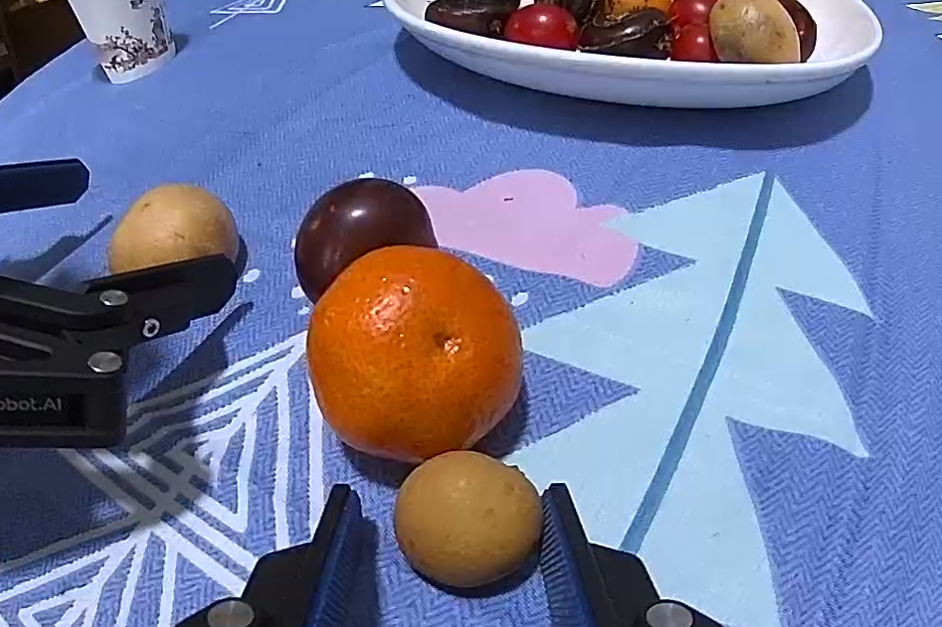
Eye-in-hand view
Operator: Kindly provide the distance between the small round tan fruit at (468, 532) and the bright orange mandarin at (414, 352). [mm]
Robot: 36mm.
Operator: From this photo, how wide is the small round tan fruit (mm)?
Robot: 29mm.
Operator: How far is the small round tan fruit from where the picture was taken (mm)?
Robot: 110mm.
